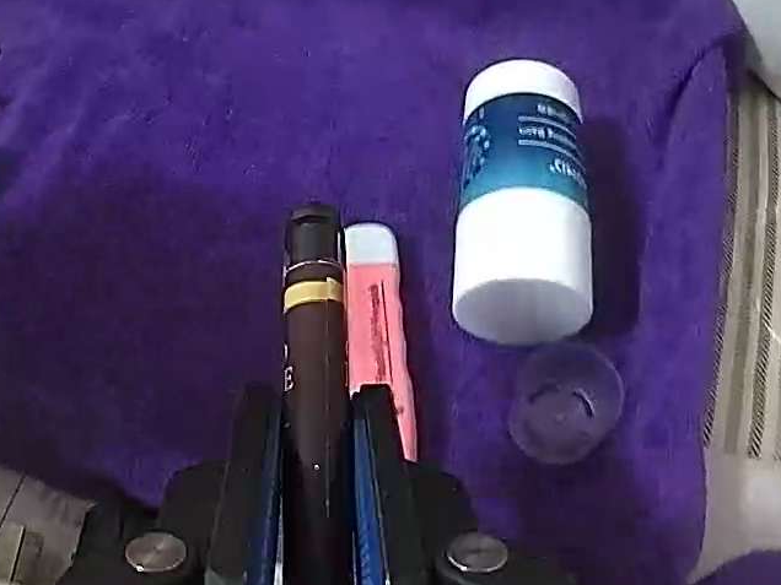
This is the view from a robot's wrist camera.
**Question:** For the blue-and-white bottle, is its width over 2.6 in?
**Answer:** No.

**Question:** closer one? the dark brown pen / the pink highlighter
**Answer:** It's the dark brown pen.

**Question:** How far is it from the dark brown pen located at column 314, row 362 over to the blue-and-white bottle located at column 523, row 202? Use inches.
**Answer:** Around 3.5 in.

